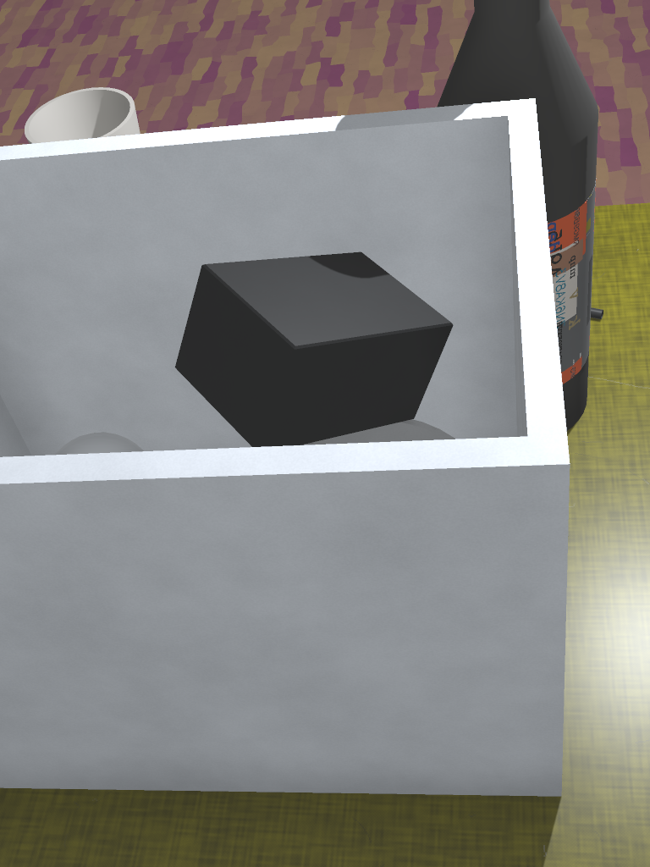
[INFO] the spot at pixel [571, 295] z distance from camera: 21.2 inches
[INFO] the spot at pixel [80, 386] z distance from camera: 22.7 inches
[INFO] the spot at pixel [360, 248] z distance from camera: 19.4 inches
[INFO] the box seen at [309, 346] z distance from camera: 15.1 inches
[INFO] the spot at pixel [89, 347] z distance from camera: 21.8 inches
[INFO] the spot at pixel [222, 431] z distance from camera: 23.3 inches
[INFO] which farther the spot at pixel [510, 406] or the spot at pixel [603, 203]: The spot at pixel [603, 203]
